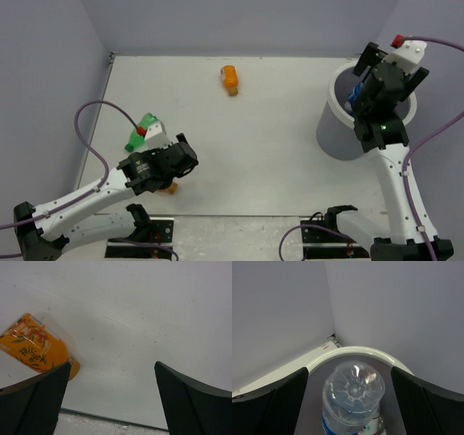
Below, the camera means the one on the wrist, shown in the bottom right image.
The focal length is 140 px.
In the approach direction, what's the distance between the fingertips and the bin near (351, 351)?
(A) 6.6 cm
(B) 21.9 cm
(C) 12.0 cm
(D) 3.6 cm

C

